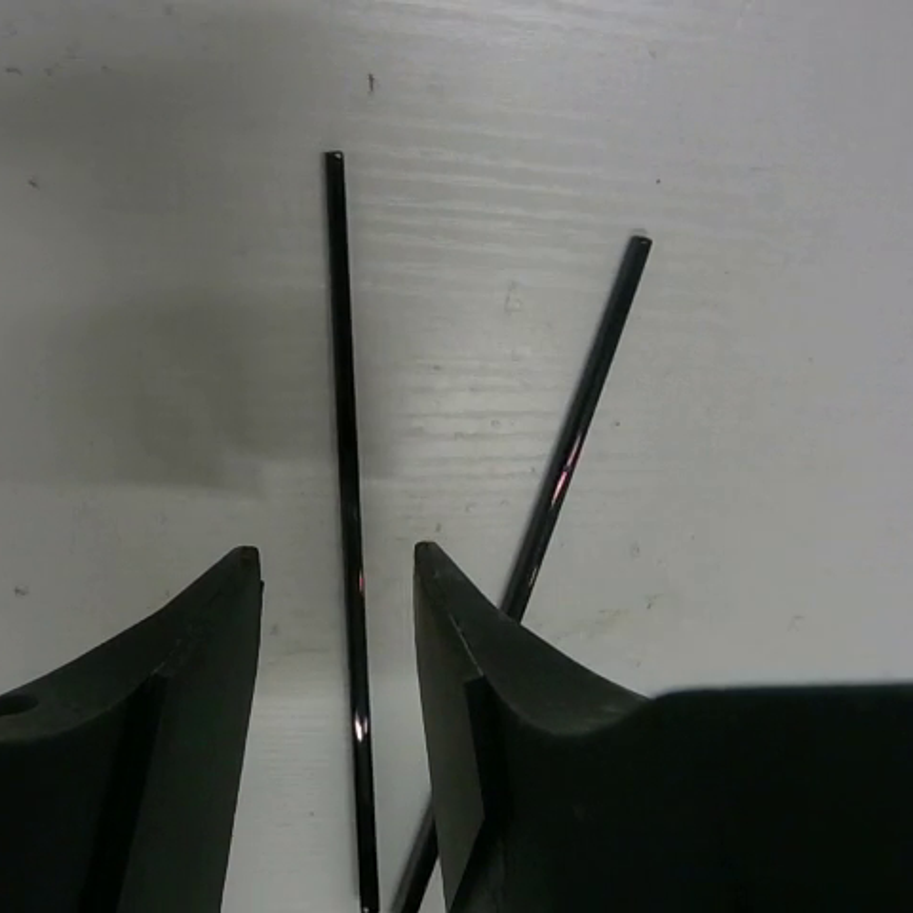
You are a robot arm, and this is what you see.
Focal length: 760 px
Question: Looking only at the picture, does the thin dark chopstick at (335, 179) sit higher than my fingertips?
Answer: Yes.

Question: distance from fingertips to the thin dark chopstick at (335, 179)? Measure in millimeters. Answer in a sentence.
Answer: The fingertips are 71 millimeters from the thin dark chopstick at (335, 179).

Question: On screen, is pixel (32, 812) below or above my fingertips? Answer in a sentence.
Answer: In the photo, pixel (32, 812) is below the fingertips.

